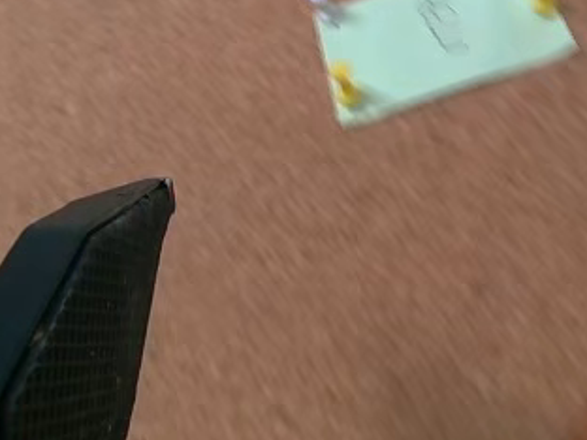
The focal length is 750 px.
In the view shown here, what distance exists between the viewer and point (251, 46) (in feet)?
0.841

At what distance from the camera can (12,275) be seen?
0.075 m

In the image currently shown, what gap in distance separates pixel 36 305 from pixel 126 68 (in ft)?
0.702

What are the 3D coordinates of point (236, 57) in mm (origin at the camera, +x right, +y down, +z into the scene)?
(-20, -57, 256)

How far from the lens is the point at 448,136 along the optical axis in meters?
0.215

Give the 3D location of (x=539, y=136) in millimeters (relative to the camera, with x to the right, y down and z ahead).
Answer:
(70, -24, 206)

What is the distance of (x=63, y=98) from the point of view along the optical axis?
0.276 m

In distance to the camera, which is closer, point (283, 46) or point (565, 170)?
point (565, 170)

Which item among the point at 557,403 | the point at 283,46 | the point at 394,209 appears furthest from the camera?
the point at 283,46

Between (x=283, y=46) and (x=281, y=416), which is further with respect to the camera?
(x=283, y=46)

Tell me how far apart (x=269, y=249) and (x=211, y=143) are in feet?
0.149

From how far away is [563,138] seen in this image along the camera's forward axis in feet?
0.666

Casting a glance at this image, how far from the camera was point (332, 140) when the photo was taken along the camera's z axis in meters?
0.228

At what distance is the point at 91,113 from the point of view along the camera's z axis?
267mm

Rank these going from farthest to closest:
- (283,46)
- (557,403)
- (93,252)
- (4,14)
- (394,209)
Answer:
(4,14)
(283,46)
(394,209)
(557,403)
(93,252)

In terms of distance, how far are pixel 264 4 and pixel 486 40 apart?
8.4 cm

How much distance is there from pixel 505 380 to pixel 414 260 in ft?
0.129

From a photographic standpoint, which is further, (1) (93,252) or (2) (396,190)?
(2) (396,190)

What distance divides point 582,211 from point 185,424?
0.389 ft

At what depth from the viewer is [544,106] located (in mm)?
209

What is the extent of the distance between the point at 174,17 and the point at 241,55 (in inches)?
1.51

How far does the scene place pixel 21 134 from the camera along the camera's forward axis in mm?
275

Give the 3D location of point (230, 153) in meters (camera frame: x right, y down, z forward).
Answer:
(-0.020, -0.022, 0.239)
